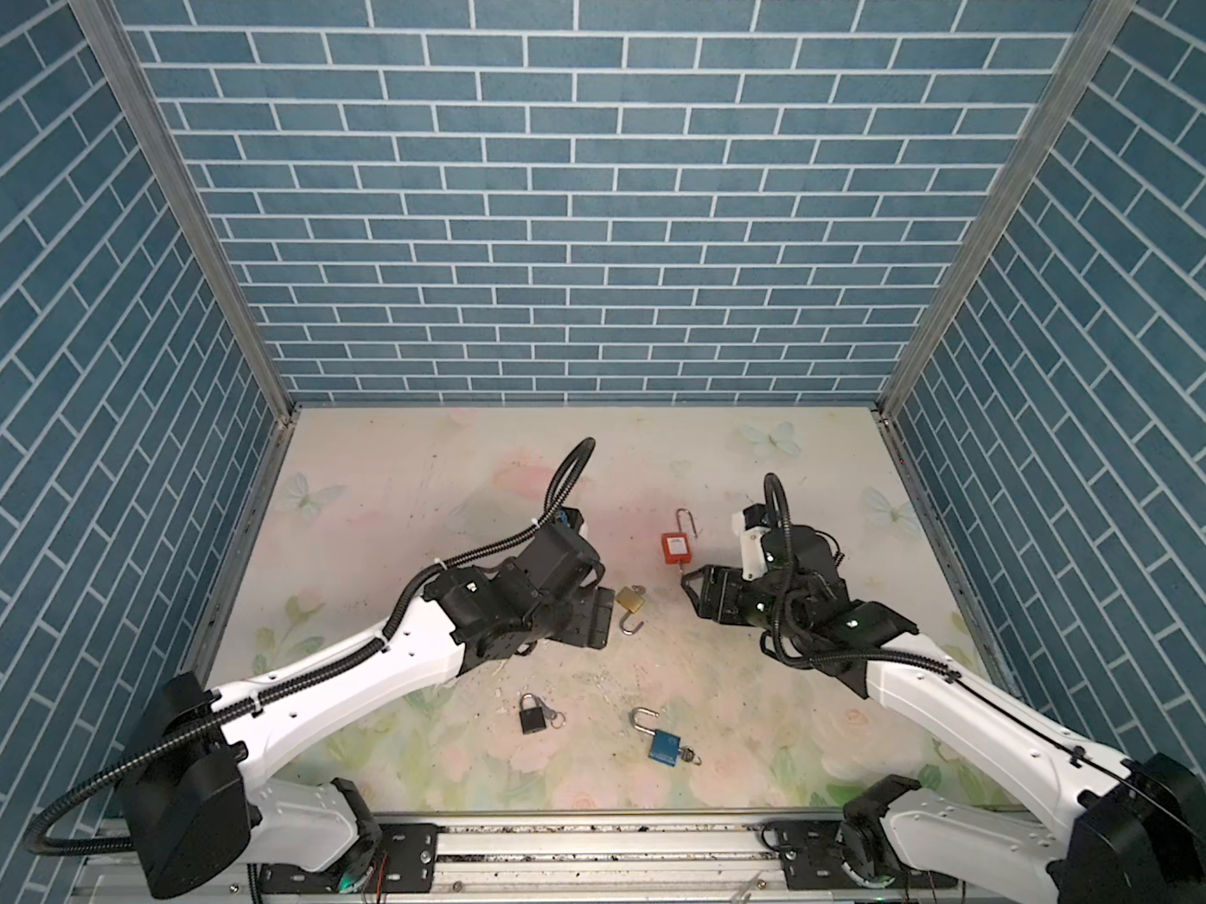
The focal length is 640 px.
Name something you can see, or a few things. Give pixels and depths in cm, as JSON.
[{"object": "black padlock with key", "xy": [534, 716], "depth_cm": 85.5}, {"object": "blue padlock with key", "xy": [667, 748], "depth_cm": 82.9}]
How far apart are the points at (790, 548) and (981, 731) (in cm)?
21.0
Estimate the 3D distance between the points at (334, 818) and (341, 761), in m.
0.237
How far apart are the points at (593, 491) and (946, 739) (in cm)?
66.1
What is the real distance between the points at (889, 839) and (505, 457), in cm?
77.9
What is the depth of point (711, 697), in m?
0.884
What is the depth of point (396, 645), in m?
0.499
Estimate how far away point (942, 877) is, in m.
0.736
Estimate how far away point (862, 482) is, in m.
1.130
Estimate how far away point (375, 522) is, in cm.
107.1
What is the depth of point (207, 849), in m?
0.425
